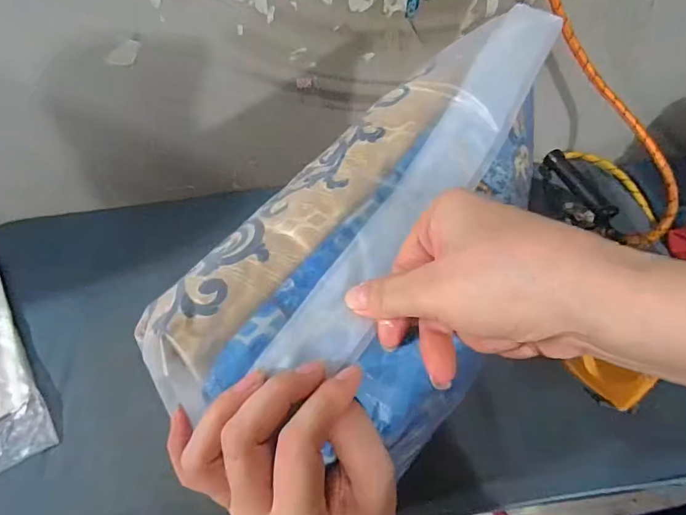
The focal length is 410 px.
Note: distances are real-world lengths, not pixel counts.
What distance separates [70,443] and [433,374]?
2.102ft

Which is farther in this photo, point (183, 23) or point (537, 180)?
point (537, 180)

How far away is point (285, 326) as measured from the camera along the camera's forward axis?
22.0 centimetres

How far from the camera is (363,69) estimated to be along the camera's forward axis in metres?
0.67

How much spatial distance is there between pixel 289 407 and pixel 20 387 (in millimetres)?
639

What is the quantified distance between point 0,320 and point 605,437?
0.96 m

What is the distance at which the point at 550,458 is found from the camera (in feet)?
1.95

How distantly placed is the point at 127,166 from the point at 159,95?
0.530 ft

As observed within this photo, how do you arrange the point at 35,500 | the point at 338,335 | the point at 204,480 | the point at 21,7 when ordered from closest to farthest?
1. the point at 204,480
2. the point at 338,335
3. the point at 35,500
4. the point at 21,7

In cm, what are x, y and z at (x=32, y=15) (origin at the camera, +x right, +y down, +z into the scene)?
(-58.1, -45.1, 73.5)

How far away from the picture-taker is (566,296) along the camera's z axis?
5.73 inches

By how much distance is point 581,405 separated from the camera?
0.60 metres

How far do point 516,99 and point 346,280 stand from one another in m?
0.19

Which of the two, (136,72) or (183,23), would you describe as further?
(136,72)

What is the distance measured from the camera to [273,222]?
262mm

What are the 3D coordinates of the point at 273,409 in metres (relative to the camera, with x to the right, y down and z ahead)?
(-0.032, 0.068, 0.186)

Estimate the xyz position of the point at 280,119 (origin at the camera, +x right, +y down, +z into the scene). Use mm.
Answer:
(-118, -259, 757)

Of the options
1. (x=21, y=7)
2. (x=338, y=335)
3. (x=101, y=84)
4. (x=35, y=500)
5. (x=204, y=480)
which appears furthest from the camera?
(x=21, y=7)

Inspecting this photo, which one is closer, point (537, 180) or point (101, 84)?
point (101, 84)

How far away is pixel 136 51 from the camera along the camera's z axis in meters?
0.61

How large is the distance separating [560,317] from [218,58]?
25.51 inches

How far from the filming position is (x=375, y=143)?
30.2 centimetres

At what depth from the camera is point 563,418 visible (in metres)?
0.60
